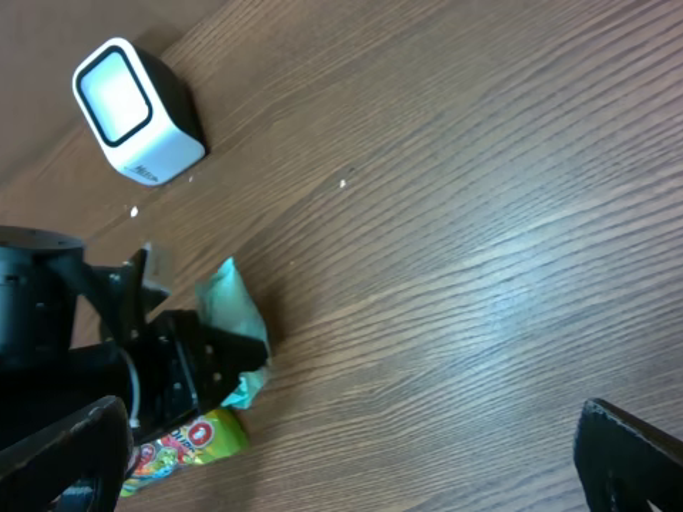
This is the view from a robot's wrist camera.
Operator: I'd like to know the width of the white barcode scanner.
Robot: 11.0 centimeters
